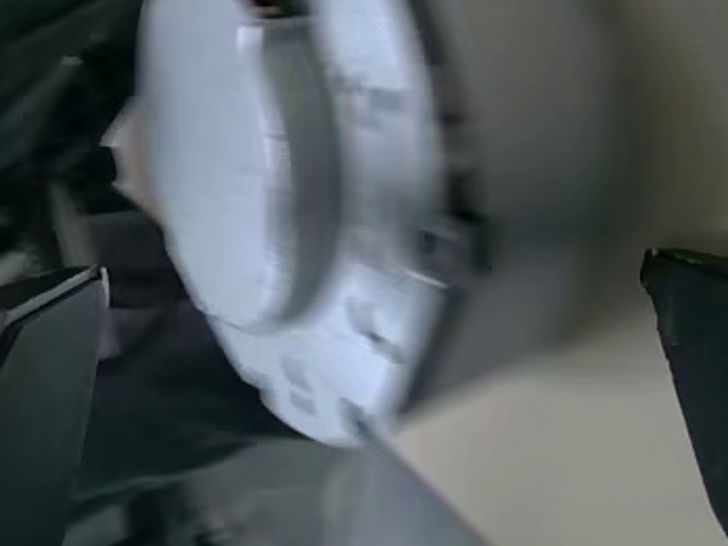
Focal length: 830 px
The camera's distance to the spot at pixel (448, 145) comes out to 9 centimetres.
From where the picture was taken, the lid @ (268, 197) is about 10 centimetres away.
Between the spot at pixel (49, 494) and the spot at pixel (647, 107), the one closer to the camera is the spot at pixel (49, 494).
In this image, the depth of the motor housing @ (526, 111) is roughly 10 centimetres.
Measured from the camera, the spot at pixel (84, 356) is 9 centimetres away.
As for the spot at pixel (49, 484) and the spot at pixel (103, 78), the farther away is the spot at pixel (103, 78).
The spot at pixel (109, 13) sits 14 centimetres from the camera.
